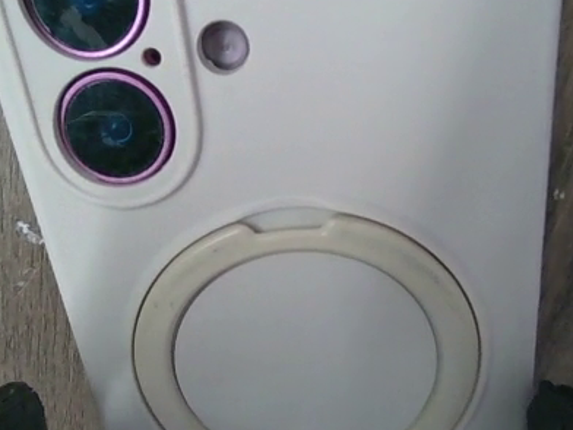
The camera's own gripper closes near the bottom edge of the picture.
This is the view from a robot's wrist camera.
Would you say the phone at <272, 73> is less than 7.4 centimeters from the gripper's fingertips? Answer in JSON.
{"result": true}
